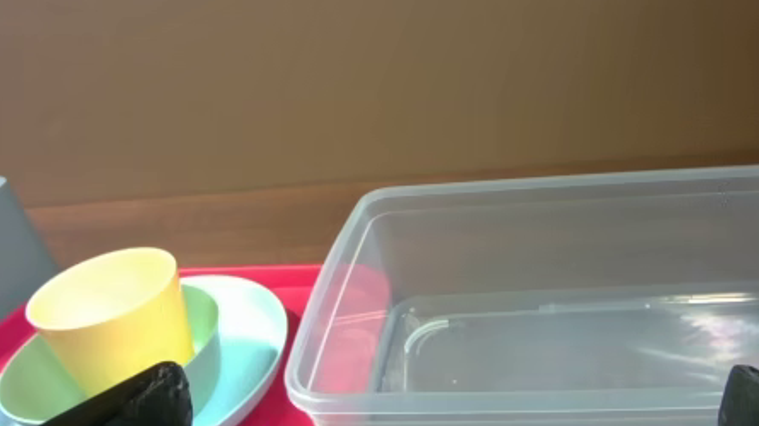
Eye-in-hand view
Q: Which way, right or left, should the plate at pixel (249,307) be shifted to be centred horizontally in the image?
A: Right
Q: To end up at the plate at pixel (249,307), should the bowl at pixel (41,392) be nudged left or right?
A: Right
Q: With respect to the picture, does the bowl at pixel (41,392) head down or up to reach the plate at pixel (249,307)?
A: Up
